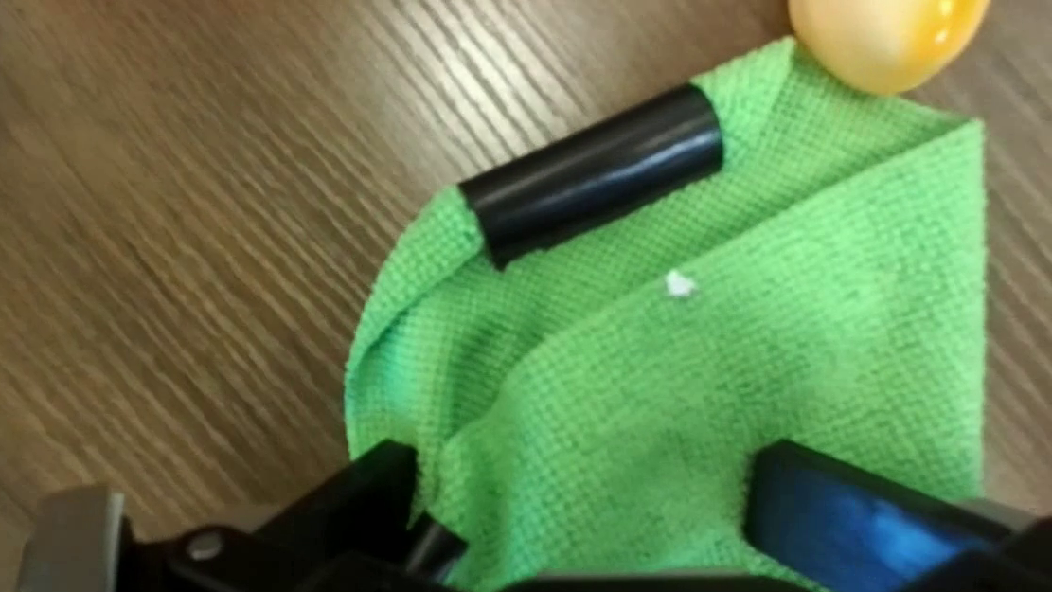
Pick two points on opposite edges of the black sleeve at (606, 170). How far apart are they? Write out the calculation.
Physical size ≈ 5.2 cm
Endpoints: (481, 226), (718, 122)
Size in the image = √((718 - 481)² + (226 - 122)²) = 259 px
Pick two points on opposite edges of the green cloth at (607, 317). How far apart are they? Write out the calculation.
Physical size ≈ 12.4 cm
Endpoints: (360, 318), (985, 316)
Size in the image = √((985 - 360)² + (318 - 316)²) = 625 px
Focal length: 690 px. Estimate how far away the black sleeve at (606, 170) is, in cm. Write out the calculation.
Distance = focal length × physical size / size in the image = 690 × 5.2 / 259 = 13.9 cm
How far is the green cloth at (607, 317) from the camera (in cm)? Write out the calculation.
Distance = focal length × physical size / size in the image = 690 × 12.4 / 625 = 13.7 cm
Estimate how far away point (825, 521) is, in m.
0.130
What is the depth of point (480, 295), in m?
0.148
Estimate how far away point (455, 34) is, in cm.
15.4
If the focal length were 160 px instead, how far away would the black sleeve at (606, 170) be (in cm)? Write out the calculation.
Distance = focal length × physical size / size in the image = 160 × 5.2 / 259 = 3.2 cm
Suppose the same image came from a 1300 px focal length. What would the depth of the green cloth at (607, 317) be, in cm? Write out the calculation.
Distance = focal length × physical size / size in the image = 1300 × 12.4 / 625 = 25.8 cm
